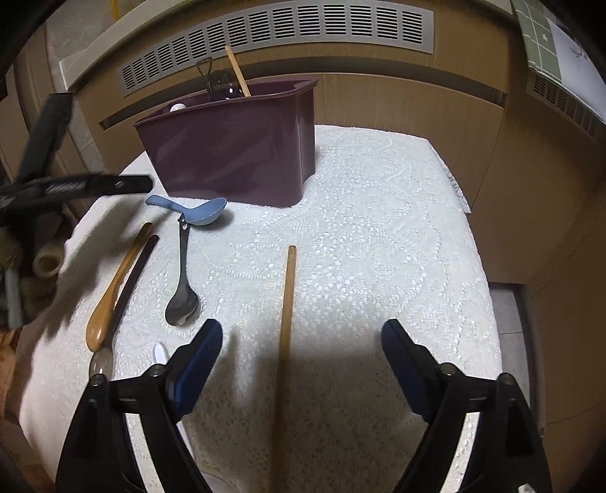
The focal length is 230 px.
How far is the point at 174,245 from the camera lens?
196mm

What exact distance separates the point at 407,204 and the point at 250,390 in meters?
0.203

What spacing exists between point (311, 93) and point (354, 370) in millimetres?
216

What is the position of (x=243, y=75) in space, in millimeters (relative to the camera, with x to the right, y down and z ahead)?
(-99, -305, 295)

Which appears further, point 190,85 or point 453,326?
point 190,85

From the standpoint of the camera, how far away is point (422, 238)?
0.580 ft

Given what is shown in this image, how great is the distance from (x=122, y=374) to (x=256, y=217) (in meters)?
0.178

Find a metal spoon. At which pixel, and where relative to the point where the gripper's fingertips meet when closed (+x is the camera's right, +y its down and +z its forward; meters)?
(182,288), offset (-0.094, -0.012, 0.034)

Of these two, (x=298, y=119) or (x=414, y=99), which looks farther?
(x=414, y=99)

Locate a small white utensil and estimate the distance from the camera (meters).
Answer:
(159, 351), 0.133 meters

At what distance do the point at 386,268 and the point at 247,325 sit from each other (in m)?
0.105

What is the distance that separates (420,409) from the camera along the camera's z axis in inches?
2.38

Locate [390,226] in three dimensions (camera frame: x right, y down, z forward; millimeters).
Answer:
(75, -26, 188)

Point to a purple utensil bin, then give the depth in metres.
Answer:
[235, 152], 0.176 metres

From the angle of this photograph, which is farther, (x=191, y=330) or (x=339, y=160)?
(x=339, y=160)

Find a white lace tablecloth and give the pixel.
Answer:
(379,235)

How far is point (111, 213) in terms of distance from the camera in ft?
0.824

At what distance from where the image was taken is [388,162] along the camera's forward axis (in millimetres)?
256

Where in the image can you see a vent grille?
[283, 24]

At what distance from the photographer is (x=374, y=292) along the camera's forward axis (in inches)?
5.95

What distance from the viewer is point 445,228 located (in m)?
0.182

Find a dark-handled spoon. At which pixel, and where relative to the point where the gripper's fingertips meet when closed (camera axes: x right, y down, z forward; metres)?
[129,288], offset (-0.156, -0.008, 0.037)

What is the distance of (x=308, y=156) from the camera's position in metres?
0.213
